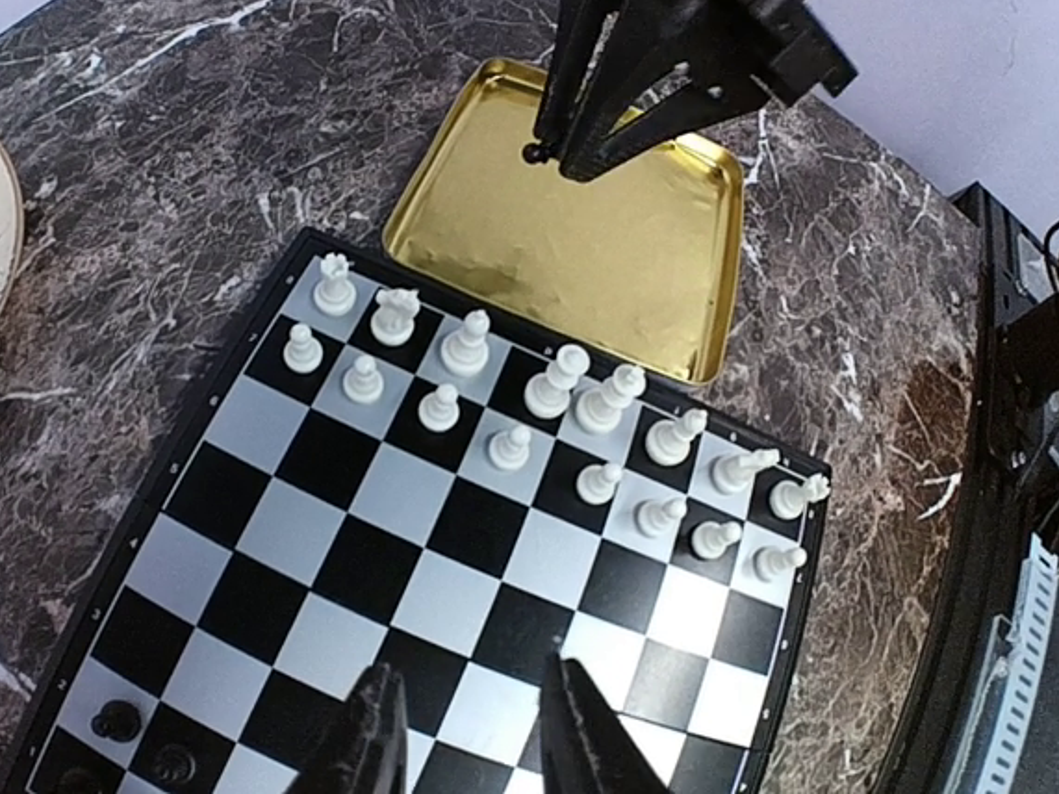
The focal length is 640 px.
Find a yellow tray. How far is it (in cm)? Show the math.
Pixel: (620, 260)
Edges: (428, 151), (737, 279)
Size in the image = √((737 − 428)² + (279 − 151)²) = 334 px
Actual size ≈ 18.0 cm
Distance = focal length × actual size ÷ size in the image = 640 × 18.0 ÷ 334 = 34.5 cm
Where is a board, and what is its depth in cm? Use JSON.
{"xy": [308, 538], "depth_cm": 22.3}
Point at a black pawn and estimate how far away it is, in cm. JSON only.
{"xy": [117, 720], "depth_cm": 17.6}
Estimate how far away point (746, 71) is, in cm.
17.8
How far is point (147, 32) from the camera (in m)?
0.353
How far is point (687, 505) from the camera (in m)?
0.253
